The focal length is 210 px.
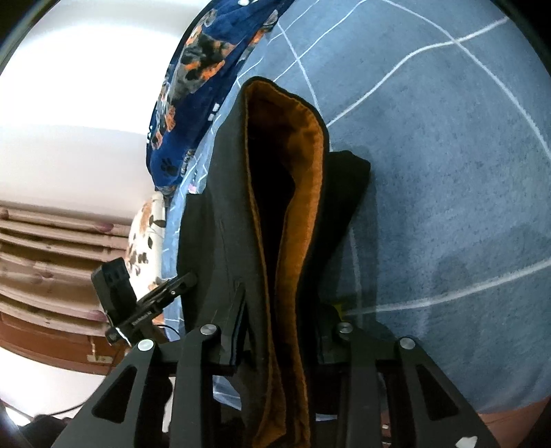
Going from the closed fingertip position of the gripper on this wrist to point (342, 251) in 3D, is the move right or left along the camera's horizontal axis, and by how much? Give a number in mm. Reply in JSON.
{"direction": "right", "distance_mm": 38}

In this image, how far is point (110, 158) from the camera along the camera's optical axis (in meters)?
0.660

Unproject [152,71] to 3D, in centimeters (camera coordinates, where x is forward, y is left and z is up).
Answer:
(40.0, 35.6, 47.3)

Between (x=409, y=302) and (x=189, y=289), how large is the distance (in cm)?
26.7

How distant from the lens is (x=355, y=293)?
10.5cm

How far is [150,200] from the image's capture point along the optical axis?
2.877 feet

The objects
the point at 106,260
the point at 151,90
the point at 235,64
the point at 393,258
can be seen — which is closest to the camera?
the point at 393,258

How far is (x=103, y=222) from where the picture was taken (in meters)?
1.012

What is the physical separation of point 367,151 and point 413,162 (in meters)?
0.030

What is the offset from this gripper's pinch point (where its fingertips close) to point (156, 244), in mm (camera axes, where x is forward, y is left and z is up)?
(655, 491, -6)

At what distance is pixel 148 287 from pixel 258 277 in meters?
0.860

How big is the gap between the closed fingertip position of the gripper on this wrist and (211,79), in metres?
0.424

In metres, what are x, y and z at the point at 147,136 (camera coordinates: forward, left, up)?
(0.626, 0.475, 0.364)

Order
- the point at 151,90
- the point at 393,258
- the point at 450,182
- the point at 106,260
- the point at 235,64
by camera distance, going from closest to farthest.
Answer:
the point at 450,182 → the point at 393,258 → the point at 235,64 → the point at 151,90 → the point at 106,260

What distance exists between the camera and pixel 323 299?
0.402 feet

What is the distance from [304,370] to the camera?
0.077 metres

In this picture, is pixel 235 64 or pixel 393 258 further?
pixel 235 64

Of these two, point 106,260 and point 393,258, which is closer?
point 393,258

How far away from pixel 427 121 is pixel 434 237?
0.059 meters

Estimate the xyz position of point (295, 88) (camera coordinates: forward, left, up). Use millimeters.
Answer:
(172, -21, 143)

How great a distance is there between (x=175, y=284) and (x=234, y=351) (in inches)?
8.70

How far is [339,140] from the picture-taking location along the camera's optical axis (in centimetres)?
12.6

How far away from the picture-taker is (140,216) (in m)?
0.924

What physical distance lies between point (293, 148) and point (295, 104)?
2.3 cm

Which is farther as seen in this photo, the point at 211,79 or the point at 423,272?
the point at 211,79

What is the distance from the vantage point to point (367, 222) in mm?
105

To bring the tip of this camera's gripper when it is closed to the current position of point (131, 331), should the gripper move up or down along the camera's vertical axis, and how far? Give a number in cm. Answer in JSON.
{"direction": "down", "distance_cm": 9.2}
